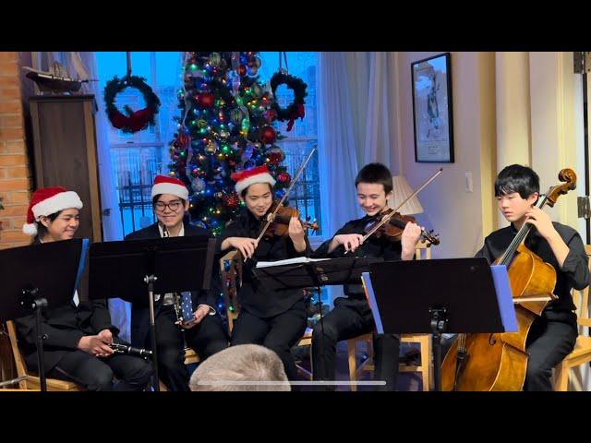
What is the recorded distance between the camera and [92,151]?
12.2 feet

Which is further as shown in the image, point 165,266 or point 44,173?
point 44,173

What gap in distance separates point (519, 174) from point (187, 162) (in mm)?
2092

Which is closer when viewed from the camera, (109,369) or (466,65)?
(109,369)

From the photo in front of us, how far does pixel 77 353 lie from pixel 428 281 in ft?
4.52

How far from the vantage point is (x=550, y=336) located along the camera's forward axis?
2557mm

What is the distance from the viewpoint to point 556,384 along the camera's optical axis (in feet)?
8.38

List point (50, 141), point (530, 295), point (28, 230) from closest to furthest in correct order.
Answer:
1. point (530, 295)
2. point (28, 230)
3. point (50, 141)

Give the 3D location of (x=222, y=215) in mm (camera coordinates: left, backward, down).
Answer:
(409, -4180, -33)

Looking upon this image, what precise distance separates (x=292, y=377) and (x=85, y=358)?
806 mm

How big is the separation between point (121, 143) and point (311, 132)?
1231 mm

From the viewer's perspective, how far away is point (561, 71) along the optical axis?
2.99 metres

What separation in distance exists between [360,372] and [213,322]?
68 cm

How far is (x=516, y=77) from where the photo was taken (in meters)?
3.30

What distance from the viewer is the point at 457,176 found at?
12.8 feet

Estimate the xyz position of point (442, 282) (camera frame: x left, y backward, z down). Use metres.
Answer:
(-0.41, -2.10, 0.17)

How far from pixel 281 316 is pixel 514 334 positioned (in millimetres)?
1025

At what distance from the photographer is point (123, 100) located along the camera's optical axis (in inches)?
182

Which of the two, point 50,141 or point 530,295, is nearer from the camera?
point 530,295

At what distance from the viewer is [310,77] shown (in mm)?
4941

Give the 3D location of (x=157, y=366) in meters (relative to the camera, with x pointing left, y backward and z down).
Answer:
(0.51, -2.76, 0.53)

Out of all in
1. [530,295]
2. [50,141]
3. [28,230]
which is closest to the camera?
[530,295]

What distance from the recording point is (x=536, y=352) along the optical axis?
249cm
